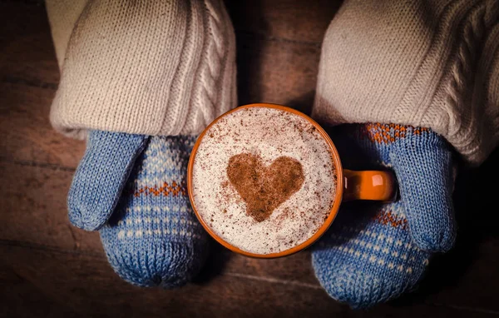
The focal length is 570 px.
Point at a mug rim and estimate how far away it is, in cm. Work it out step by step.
Location: (332, 211)
Opposite edges: (187, 169), (342, 197)
Size in the image = √((342 - 187)² + (197 - 169)²) = 158 px
Physical size ≈ 9.5 cm
Depth = focal length × physical size / size in the image = 570 × 9.5 / 158 = 34.3 cm
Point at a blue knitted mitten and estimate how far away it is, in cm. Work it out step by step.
Location: (388, 229)
Opposite edges: (357, 307), (418, 127)
Size in the image = √((418 - 357)² + (307 - 127)²) = 190 px
Physical size ≈ 13.2 cm
Depth = focal length × physical size / size in the image = 570 × 13.2 / 190 = 39.6 cm
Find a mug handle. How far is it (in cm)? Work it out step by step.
Location: (369, 186)
Opposite edges: (344, 184), (397, 187)
Size in the image = √((397 - 344)² + (187 - 184)²) = 53 px
Physical size ≈ 3.2 cm
Depth = focal length × physical size / size in the image = 570 × 3.2 / 53 = 34.4 cm
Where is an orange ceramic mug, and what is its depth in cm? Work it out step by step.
Location: (343, 185)
Opposite edges: (187, 185), (395, 185)
Size in the image = 395 - 187 = 208 px
Physical size ≈ 12.8 cm
Depth = focal length × physical size / size in the image = 570 × 12.8 / 208 = 35.1 cm
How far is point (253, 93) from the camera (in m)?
0.46
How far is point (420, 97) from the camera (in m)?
0.37
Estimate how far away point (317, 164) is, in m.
0.34
